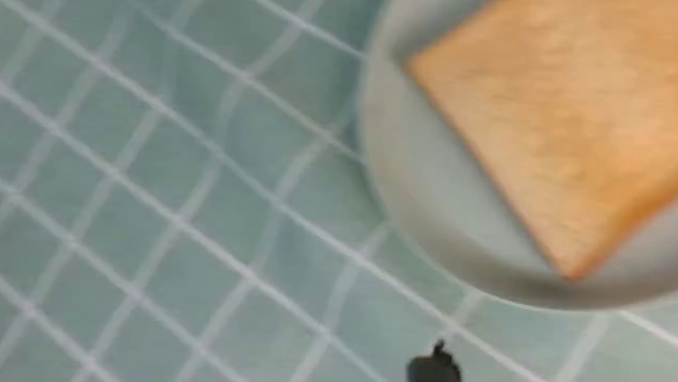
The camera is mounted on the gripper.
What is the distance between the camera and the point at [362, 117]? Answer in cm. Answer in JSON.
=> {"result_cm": 40.5}
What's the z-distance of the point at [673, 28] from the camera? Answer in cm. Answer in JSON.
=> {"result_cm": 35.6}
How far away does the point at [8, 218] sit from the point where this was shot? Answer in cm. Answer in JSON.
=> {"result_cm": 50.2}
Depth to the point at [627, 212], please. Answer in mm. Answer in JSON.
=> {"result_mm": 363}
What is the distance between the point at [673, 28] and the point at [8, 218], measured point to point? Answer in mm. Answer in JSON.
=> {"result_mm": 338}
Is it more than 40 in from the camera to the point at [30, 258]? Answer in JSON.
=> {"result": false}
